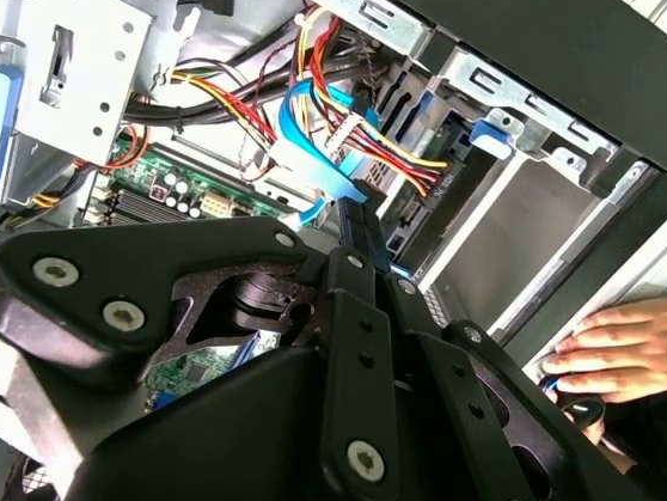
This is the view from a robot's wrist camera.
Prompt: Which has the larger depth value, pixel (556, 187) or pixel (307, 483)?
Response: pixel (556, 187)

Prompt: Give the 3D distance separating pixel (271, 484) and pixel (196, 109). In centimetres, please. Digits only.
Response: 26

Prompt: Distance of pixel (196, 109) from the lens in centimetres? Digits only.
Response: 28

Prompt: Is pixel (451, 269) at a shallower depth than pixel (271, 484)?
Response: no

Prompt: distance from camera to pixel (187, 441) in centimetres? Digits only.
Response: 6

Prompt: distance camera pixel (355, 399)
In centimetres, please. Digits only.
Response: 7

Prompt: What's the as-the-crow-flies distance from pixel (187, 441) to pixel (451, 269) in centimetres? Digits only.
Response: 29

